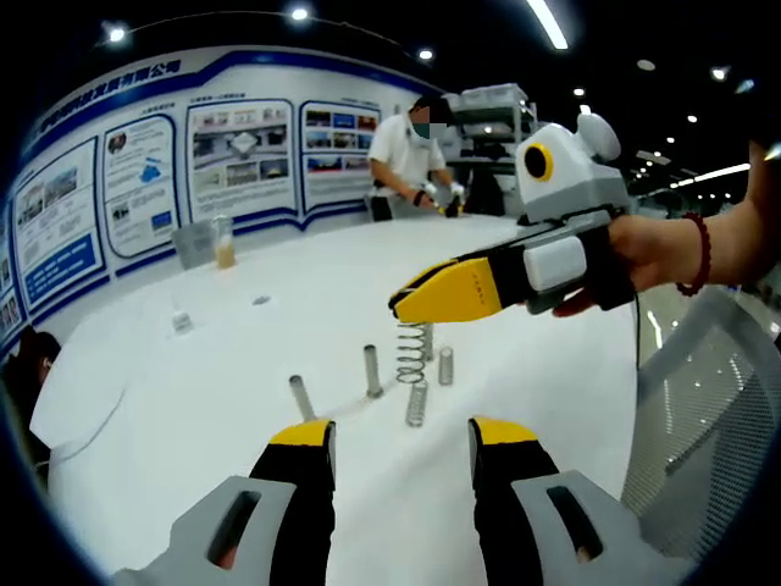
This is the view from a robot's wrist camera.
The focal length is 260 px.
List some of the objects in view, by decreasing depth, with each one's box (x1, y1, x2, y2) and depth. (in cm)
gray mesh chair: [172, 221, 215, 270]; 119.6 cm
clear plastic bottle: [212, 215, 236, 270]; 68.6 cm
metal cylinder: [438, 347, 454, 386]; 27.0 cm
metal cylinder: [364, 344, 383, 398]; 24.3 cm
metal cylinder: [406, 381, 428, 427]; 22.4 cm
metal cylinder: [289, 375, 317, 421]; 18.4 cm

